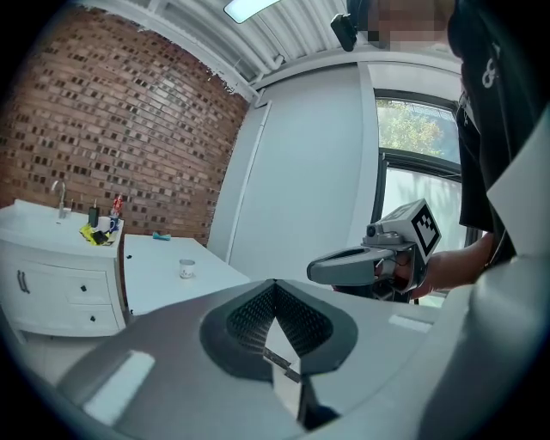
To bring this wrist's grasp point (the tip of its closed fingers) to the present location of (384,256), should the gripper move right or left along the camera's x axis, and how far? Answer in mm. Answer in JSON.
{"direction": "right", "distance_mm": 121}

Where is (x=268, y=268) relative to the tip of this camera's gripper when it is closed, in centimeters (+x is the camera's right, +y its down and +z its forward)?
(-6.0, 32.0, 79.3)

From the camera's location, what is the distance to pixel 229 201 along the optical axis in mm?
1246

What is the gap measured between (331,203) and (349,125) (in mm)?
596

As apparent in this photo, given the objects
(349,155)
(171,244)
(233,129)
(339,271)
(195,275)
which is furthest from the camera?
(233,129)

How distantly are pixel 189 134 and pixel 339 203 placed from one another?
4.480 feet

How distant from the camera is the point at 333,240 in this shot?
71.0 centimetres

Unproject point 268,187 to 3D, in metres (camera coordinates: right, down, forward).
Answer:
(-0.057, -0.234, 1.011)

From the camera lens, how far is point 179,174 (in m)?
0.97

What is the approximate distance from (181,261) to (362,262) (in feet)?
2.27

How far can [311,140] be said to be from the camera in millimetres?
871

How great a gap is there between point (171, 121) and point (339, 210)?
1.48 metres

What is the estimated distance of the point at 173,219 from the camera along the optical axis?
101.0 centimetres

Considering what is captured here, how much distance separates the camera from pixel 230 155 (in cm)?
137.3

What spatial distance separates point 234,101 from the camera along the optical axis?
119.3 centimetres

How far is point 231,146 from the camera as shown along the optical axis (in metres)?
1.35

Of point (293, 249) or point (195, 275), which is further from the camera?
point (293, 249)

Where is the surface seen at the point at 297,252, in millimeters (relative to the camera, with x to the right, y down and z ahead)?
(141, 225, 811)

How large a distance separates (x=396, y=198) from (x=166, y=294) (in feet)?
4.64

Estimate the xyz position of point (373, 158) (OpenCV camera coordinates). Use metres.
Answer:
(0.550, -0.331, 0.595)

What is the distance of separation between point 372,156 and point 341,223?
43.0cm

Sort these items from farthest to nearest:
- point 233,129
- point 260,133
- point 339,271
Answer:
point 233,129
point 260,133
point 339,271

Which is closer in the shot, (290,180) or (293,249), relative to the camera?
(293,249)

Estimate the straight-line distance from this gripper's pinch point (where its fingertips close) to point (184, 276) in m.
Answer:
0.63

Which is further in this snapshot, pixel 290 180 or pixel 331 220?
pixel 290 180

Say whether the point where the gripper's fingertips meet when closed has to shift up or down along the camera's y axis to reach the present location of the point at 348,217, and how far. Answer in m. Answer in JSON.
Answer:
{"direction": "up", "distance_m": 0.050}

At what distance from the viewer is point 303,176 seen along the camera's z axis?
86.5 centimetres
